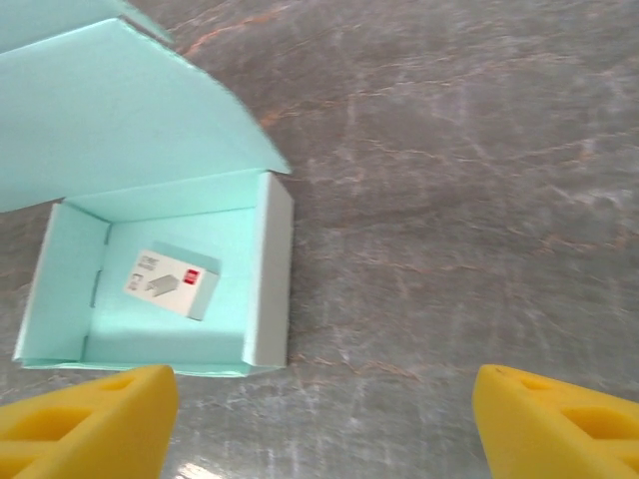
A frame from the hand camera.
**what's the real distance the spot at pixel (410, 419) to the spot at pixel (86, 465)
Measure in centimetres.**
16.1 centimetres.

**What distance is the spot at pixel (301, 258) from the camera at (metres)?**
0.235 metres.

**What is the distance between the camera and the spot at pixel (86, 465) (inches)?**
2.4 inches.

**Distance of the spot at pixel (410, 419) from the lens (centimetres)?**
19.0 centimetres.

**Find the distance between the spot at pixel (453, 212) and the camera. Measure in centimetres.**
21.6 centimetres.

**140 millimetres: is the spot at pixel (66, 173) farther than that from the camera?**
Yes.

